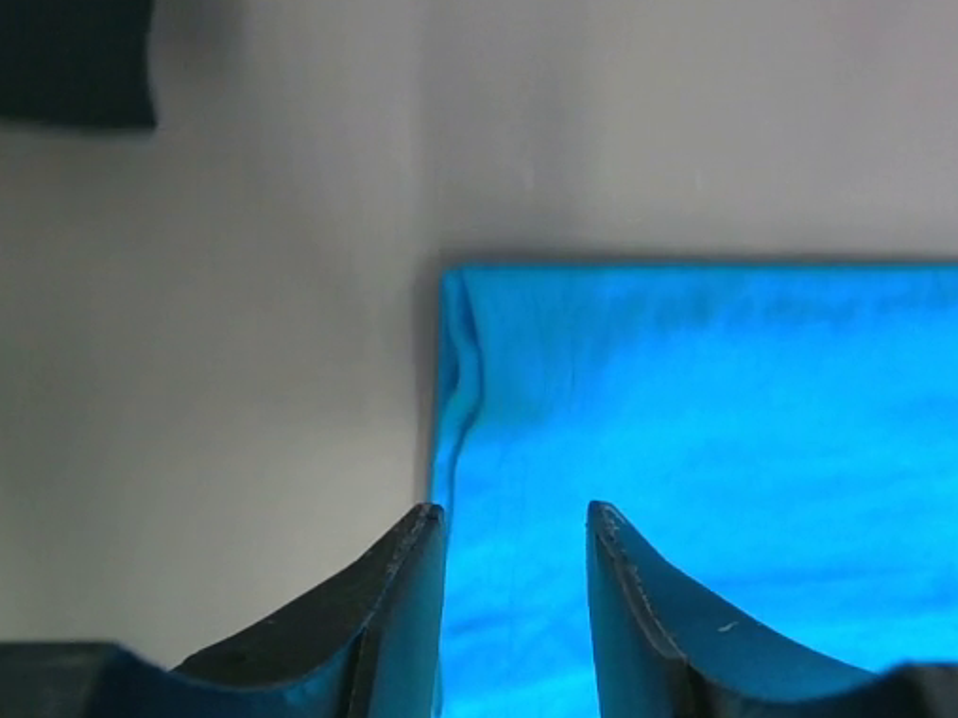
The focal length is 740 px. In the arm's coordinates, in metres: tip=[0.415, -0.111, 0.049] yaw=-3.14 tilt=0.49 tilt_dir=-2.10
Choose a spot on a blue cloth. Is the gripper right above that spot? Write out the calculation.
Blue cloth: pixel (858, 444)
Where the gripper would land: (483, 456)
Offset right in the image ~ 0.103 m
Offset up in the image ~ -0.011 m
Image right, in the arm's axes = (cos(yaw), sin(yaw)) = (cos(-3.14), sin(-3.14)) = (-1.000, -0.002)
Image up, in the arm's axes = (-sin(yaw), cos(yaw)) = (0.002, -1.000)
Move = offset right * image right + offset up * image up = 0.103 * (-1.000, -0.002) + (-0.011) * (0.002, -1.000) = (-0.103, 0.011) m
New position = tip + move = (0.415, -0.111) + (-0.103, 0.011) = (0.312, -0.100) m
Length of the move = sqrt((-0.103)**2 + 0.011**2) = 0.104 m
Lined up (within 0.02 m)? 0.104 >= 0.02, so no
